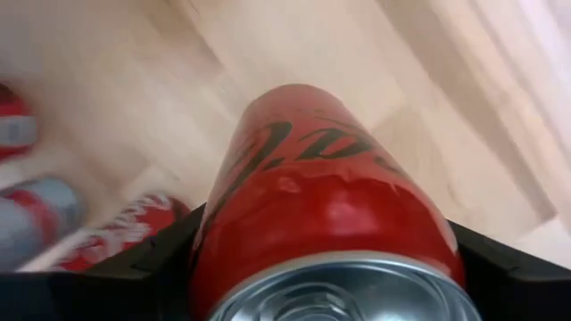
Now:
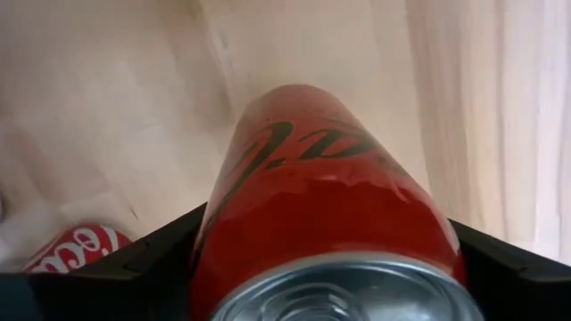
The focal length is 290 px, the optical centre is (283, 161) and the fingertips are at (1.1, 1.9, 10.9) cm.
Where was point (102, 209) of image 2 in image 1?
[151, 183]
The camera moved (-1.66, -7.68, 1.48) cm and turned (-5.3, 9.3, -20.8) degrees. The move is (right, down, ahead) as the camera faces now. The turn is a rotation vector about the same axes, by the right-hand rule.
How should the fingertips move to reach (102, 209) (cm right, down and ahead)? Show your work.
In image 1: (151, 183)
Lens distortion: small
Corrected for the turn = (151, 183) rotated by (5.3, -9.3, 20.8) degrees = (95, 95)
Parallax in y = 95 - 209 = -114 px
Pixels from centre = 95 - 161 = -66 px
Depth = (focal length * move down - pixels from centre * move ahead) / parallax = (290 * (-7.68) - (-66) * 1.48) / (-114) = (-2227.2 - (-97.68)) / (-114) = -2129.52 / (-114) = 18.7 cm
Right of the camera: about -11.8 cm
Down from the camera: about 3.2 cm
From the fingertips = (right, down, depth) - fingertips = (-11.8, 3.2, 18.7) - (1.1, 1.9, 10.9) = (-12.9, 1.3, 7.8) cm
Would closing now pinch that exact spot? no
